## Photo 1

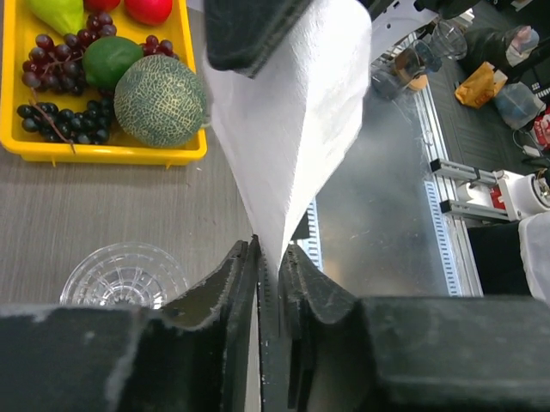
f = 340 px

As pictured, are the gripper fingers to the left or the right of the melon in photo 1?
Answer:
Right
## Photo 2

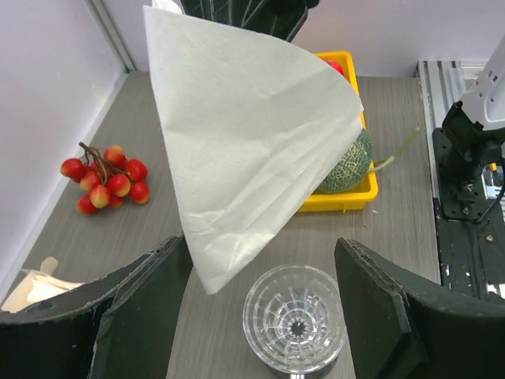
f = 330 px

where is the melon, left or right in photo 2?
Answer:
Right
